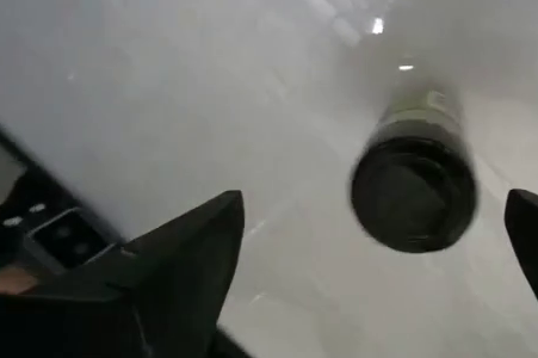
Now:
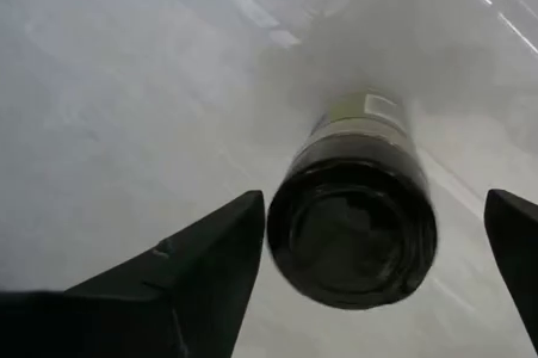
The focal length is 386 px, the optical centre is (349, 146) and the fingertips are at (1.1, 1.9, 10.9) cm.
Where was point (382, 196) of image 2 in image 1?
[439, 168]
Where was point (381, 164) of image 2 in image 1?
[440, 143]
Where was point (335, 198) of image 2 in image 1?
[403, 167]
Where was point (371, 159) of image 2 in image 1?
[432, 139]
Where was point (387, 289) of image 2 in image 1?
[434, 239]
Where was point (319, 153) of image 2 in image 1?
[390, 132]
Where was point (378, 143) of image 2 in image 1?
[438, 129]
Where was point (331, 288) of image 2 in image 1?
[392, 233]
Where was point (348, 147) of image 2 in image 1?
[414, 129]
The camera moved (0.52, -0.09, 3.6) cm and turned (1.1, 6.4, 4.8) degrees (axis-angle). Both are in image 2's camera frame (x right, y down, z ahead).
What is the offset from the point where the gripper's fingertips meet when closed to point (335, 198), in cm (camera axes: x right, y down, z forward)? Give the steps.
In image 1: (403, 167)
Lens distortion: too large to triangulate
Depth by eye ≈ 9.5 cm
Right of the camera = (x − centre x) × depth / focal length = (335 − 349) × 9.5 / 386 = -0.3 cm
Down from the camera = (y − centre y) × depth / focal length = (198 − 146) × 9.5 / 386 = 1.3 cm
From the fingertips = (right, down, depth) − fingertips = (-0.3, 1.3, 9.5) − (1.1, 1.9, 10.9) = (-1.4, -0.6, -1.4) cm
Between the fingers? maybe
